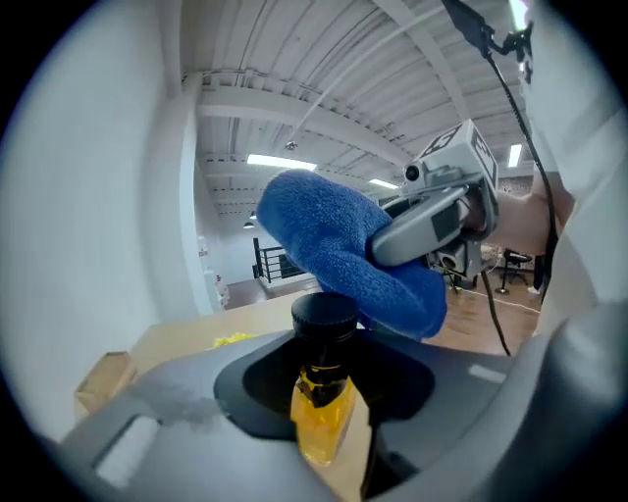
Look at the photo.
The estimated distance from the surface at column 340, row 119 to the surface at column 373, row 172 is 2.38 m.
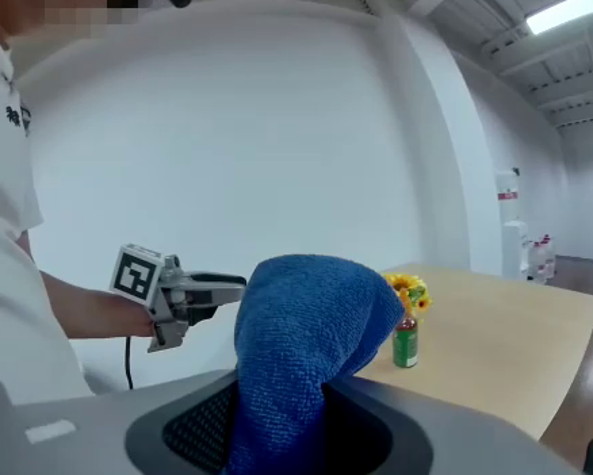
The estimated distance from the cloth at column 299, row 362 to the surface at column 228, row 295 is 0.22 m.
